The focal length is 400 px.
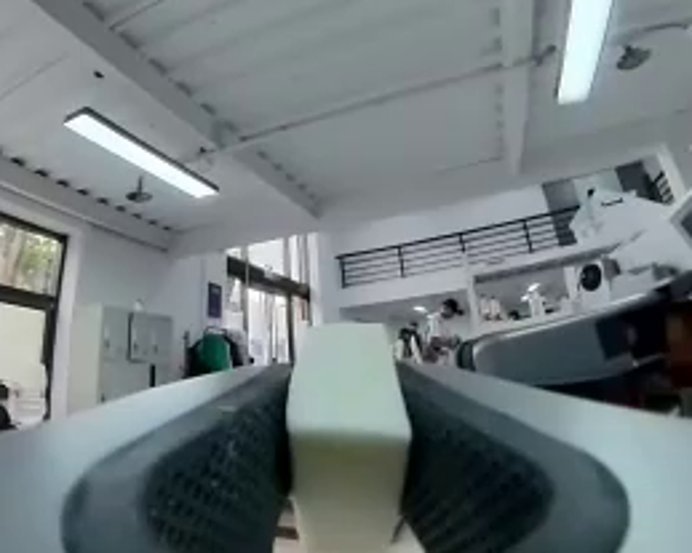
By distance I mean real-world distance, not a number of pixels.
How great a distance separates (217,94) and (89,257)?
2384 millimetres

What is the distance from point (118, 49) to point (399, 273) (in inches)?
177.51

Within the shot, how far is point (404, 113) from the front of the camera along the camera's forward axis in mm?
2658

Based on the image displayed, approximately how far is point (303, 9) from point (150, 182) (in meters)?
2.307

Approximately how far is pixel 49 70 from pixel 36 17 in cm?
66.7

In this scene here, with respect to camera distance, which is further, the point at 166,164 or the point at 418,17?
the point at 166,164

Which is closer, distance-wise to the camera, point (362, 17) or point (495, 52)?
point (362, 17)

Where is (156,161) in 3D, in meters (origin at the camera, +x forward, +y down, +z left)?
(2.241, -0.660, 1.152)

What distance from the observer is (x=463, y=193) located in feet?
11.772

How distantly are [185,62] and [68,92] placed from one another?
838 mm

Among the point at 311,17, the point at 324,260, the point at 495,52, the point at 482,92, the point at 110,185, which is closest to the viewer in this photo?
the point at 311,17

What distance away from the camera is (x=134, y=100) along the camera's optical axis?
2181 millimetres

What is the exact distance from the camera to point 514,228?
557.1 centimetres

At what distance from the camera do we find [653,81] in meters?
2.460

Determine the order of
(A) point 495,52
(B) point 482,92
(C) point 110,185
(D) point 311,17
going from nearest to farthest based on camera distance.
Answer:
(D) point 311,17 → (A) point 495,52 → (B) point 482,92 → (C) point 110,185

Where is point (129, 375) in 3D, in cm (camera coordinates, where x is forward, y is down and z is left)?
(341.1, 93.9, 188.5)

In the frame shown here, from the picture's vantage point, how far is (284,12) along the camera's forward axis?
166.5cm

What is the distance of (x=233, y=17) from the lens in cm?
166.1

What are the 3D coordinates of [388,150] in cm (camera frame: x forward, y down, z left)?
(316.2, -100.2, -35.4)

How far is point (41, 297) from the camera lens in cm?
332.0

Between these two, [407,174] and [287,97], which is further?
[407,174]

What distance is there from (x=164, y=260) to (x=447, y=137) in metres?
3.465

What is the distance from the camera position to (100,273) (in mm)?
3707
